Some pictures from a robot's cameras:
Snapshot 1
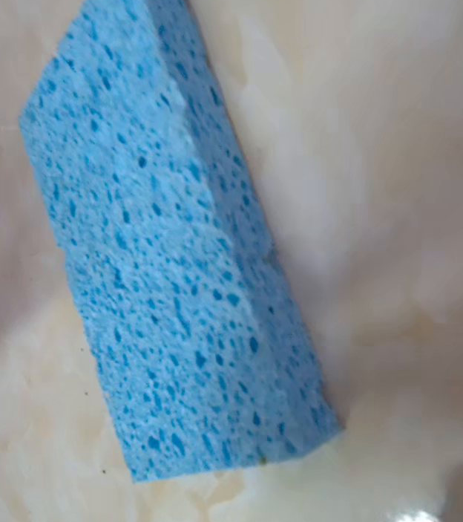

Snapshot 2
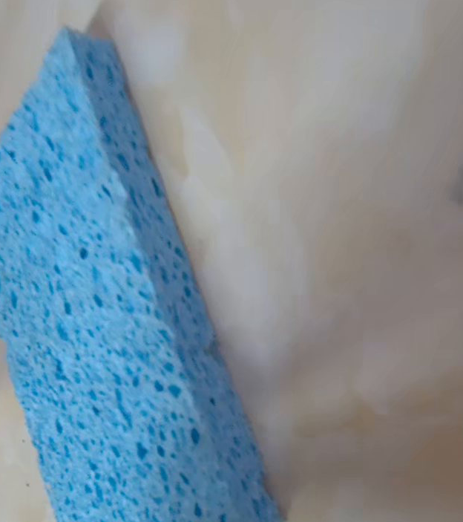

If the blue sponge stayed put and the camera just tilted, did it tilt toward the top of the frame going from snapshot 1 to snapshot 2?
yes

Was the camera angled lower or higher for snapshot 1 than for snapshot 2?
lower

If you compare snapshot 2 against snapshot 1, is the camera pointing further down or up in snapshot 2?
up

